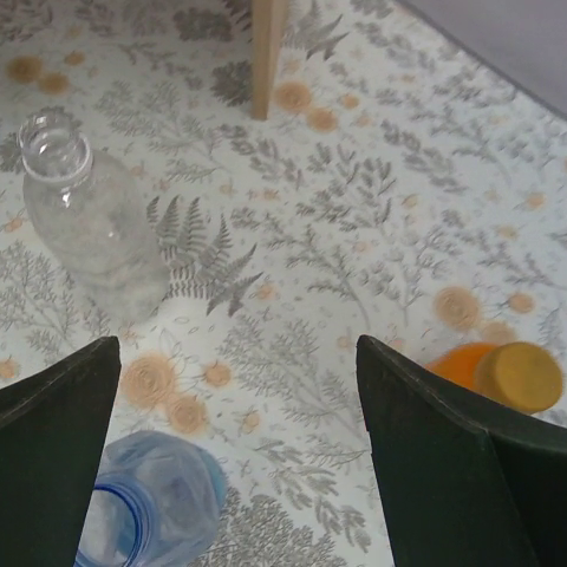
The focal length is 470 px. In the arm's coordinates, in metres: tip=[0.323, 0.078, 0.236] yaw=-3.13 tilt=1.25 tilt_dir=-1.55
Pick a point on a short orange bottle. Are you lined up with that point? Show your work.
Short orange bottle: pixel (460, 363)
Where the gripper would land if lowered straight down: (246, 421)
Gap right in the picture ~ 0.138 m
Gap up in the picture ~ 0.028 m
Picture right, in the arm's axes = (cos(yaw), sin(yaw)) = (cos(-3.13), sin(-3.13)) = (-1.000, -0.012)
Picture up, in the arm's axes = (-sin(yaw), cos(yaw)) = (0.012, -1.000)
Move = gap right * picture right + gap up * picture up = 0.138 * (-1.000, -0.012) + 0.028 * (0.012, -1.000) = (-0.138, -0.030) m
Target = tip + move = (0.323, 0.078) + (-0.138, -0.030) = (0.185, 0.048) m
Distance to move = sqrt((-0.138)**2 + (-0.030)**2) = 0.141 m
Lined up (within 0.02 m)? 0.141 >= 0.02, so no
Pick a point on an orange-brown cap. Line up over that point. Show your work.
Orange-brown cap: pixel (519, 376)
Where the gripper would land if lowered straight down: (246, 421)
Gap right in the picture ~ 0.152 m
Gap up in the picture ~ 0.012 m
Picture right, in the arm's axes = (cos(yaw), sin(yaw)) = (cos(-3.13), sin(-3.13)) = (-1.000, -0.012)
Picture up, in the arm's axes = (-sin(yaw), cos(yaw)) = (0.012, -1.000)
Move = gap right * picture right + gap up * picture up = 0.152 * (-1.000, -0.012) + 0.012 * (0.012, -1.000) = (-0.152, -0.014) m
Target = tip + move = (0.323, 0.078) + (-0.152, -0.014) = (0.171, 0.064) m
Distance to move = sqrt((-0.152)**2 + (-0.014)**2) = 0.153 m
Already lined up (within 0.02 m)? 0.153 >= 0.02, so no
